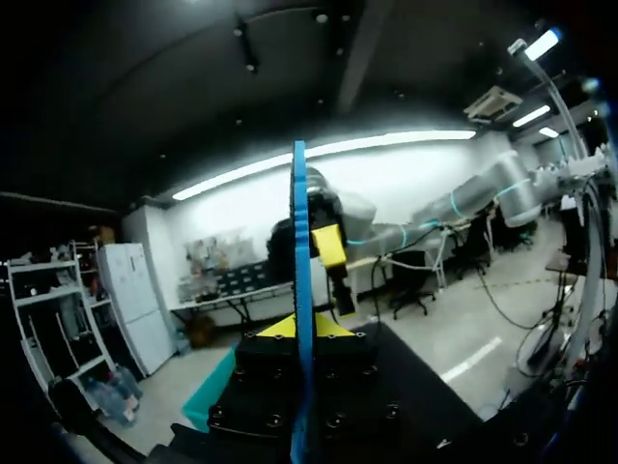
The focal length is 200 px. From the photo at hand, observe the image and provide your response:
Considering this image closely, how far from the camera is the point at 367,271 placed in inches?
126.22

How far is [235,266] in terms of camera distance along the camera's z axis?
2.851 metres

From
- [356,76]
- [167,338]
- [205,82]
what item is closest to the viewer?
[205,82]

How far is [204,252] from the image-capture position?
315.4 cm

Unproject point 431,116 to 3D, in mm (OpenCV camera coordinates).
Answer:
(2290, -2306, 2869)

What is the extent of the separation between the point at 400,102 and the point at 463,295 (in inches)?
127.74

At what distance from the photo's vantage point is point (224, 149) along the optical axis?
9.250 feet

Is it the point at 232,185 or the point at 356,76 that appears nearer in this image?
the point at 356,76

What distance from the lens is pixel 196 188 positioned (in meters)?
2.766

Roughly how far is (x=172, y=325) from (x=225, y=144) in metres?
3.025

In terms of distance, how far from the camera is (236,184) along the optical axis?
3.208 meters

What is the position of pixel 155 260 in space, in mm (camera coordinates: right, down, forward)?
(-2510, 367, 2610)

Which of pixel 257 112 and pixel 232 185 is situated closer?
pixel 257 112

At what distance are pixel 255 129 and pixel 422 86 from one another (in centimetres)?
294.9

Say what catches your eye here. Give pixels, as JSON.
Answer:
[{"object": "blue insole", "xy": [300, 223]}]

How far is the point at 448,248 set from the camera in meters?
3.213

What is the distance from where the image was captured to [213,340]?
9.321 feet

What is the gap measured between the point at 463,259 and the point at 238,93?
14.449 ft
